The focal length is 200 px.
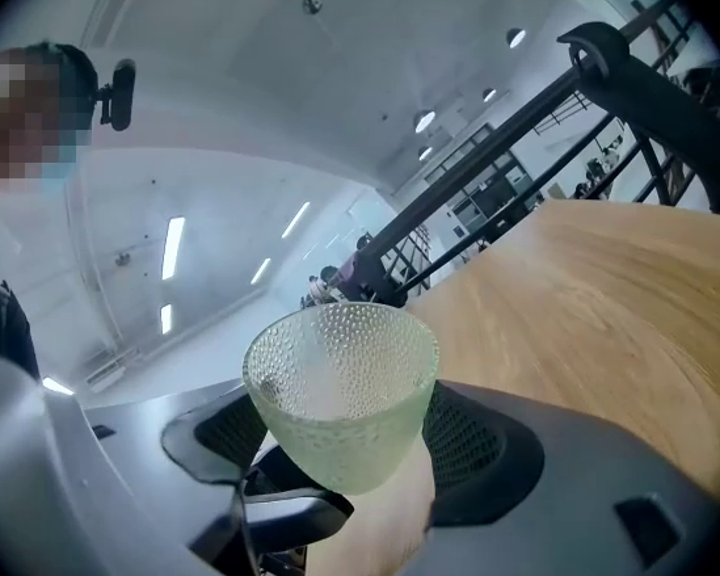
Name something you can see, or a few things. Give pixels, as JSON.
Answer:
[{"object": "cup", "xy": [341, 387]}]

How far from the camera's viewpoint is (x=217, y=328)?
5091 mm

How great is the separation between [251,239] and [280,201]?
3.944 feet

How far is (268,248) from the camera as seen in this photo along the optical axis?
17.400 feet

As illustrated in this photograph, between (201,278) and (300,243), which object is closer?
(201,278)

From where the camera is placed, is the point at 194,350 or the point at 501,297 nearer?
the point at 501,297

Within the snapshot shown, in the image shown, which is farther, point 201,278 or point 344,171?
point 201,278

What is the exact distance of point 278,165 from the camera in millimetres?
3288

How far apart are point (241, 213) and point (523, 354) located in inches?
178.57

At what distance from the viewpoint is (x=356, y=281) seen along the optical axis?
877 mm

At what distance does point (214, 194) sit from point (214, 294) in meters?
3.230

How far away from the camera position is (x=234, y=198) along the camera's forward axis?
309.4 cm

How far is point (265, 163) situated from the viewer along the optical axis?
3.000 metres

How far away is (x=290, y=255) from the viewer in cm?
606.5

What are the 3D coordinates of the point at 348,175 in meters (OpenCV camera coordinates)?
(-0.177, -1.878, 3.019)

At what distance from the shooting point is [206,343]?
15.393ft

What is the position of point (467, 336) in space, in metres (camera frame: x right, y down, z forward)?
(0.199, 0.089, 0.340)

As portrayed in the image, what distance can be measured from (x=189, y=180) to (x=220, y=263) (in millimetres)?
2421
